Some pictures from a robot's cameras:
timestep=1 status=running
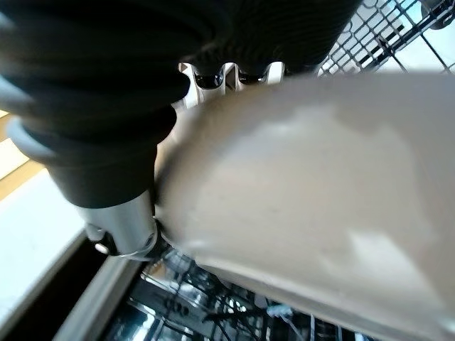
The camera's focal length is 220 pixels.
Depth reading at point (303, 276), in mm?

67 mm

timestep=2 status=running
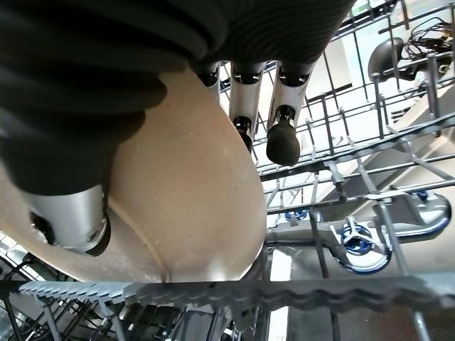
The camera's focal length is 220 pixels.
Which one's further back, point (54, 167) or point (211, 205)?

point (211, 205)

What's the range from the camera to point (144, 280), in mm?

144 mm

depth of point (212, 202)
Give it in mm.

109 mm

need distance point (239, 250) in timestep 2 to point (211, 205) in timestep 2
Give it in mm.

40 mm

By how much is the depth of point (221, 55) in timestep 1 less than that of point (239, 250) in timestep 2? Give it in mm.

49 mm

